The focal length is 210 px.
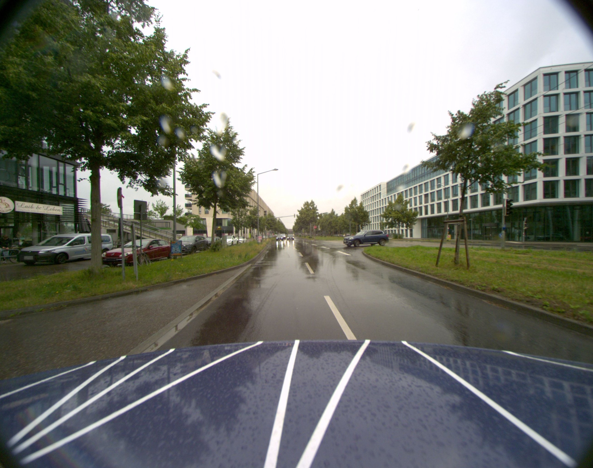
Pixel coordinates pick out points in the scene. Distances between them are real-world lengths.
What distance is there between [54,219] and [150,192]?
52.6ft

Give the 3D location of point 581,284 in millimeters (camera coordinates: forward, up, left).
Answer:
(6030, -1382, -8225)

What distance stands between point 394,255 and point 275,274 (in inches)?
297

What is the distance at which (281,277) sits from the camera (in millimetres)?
7794

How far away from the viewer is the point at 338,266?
10666 millimetres

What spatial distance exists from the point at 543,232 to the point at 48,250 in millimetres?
63753

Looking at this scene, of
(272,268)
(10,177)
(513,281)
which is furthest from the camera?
(10,177)

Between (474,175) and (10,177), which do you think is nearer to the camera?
(474,175)

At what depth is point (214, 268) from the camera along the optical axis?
8741 millimetres

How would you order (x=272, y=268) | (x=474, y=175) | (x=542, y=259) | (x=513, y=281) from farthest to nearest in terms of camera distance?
(x=542, y=259) → (x=272, y=268) → (x=474, y=175) → (x=513, y=281)

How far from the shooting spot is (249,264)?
1102cm

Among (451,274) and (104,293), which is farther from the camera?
(451,274)

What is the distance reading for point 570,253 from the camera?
12217mm

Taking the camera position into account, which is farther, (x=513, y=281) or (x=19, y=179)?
(x=19, y=179)

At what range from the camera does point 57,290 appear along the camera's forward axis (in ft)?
19.5

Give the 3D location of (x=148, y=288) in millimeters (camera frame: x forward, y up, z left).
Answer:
(6184, -1561, 4422)

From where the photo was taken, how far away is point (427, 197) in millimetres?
61574

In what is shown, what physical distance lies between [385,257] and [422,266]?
9.89ft

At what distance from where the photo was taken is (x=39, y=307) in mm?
4765

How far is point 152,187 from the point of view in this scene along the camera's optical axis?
27.9ft

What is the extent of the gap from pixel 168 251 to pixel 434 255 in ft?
58.4

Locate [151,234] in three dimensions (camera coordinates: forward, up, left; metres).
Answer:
(37.69, 0.42, 26.53)

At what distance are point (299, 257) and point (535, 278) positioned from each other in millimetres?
11188
